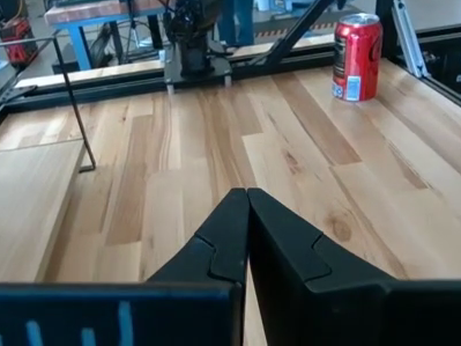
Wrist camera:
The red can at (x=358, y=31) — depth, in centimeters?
52.0 cm

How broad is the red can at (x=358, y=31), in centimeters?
6.2 cm

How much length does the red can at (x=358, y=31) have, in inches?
4.9 in

